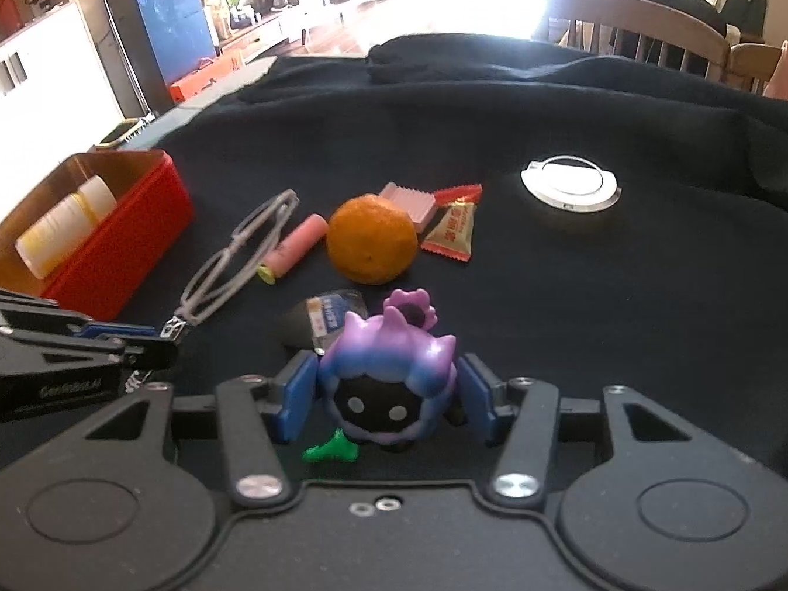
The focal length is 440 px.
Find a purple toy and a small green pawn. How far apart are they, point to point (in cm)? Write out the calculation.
Purple toy: at (387, 379), depth ≈ 12.9 cm
Small green pawn: at (345, 455), depth ≈ 19.1 cm
Gap in the image plane ≈ 5.9 cm
Depth gap = 19.1 - 12.9 = 6.2 cm
Distance = √(gap in the image plane² + depth gap²) = √(5.9² + 6.2²) = 8.6 cm
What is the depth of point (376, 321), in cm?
14.5
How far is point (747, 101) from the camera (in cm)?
26.2
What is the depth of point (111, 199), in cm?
33.6
